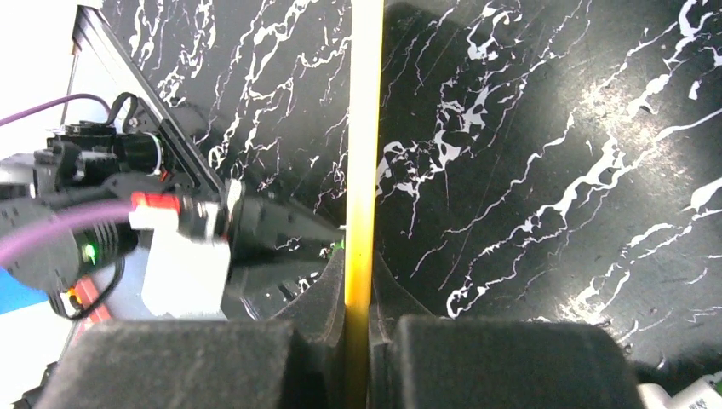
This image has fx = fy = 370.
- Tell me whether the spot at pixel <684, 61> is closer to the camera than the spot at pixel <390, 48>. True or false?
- true
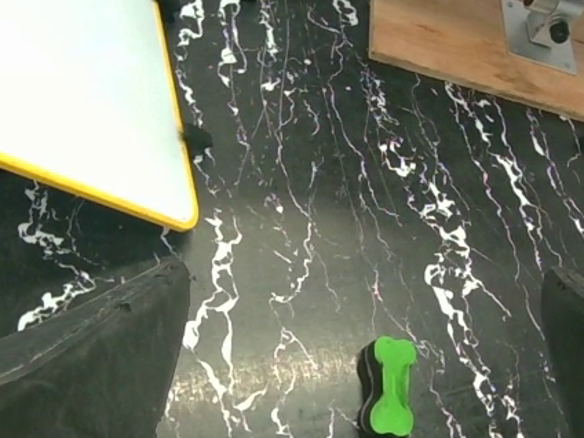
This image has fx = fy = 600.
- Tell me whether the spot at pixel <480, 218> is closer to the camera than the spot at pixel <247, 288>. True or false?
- false
